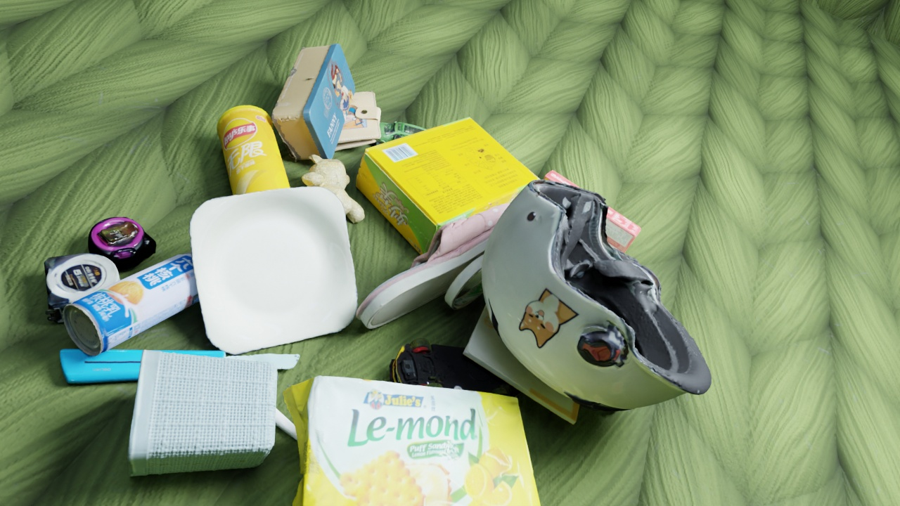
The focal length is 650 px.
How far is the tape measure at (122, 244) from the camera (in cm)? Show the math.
Endpoints: (87, 244), (156, 244)
True span ~ 7.3 cm
Span in pixels = 156 - 87 = 69 px
Depth = focal length * true span / span in pixels = 650 * 7.3 / 69 = 68.8 cm
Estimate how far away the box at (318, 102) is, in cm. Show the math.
Endpoints: (334, 44), (297, 160)
True span ~ 16.8 cm
Span in pixels = sqrt((334 - 297)**2 + (160 - 44)**2) = 122 px
Depth = focal length * true span / span in pixels = 650 * 16.8 / 122 = 89.5 cm
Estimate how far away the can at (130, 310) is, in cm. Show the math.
Endpoints: (68, 335), (194, 276)
True span ~ 13.6 cm
Span in pixels = sqrt((194 - 68)**2 + (335 - 276)**2) = 139 px
Depth = focal length * true span / span in pixels = 650 * 13.6 / 139 = 63.6 cm
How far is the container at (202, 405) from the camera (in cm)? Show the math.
Endpoints: (133, 413), (275, 413)
True span ~ 12.3 cm
Span in pixels = 275 - 133 = 142 px
Depth = focal length * true span / span in pixels = 650 * 12.3 / 142 = 56.3 cm
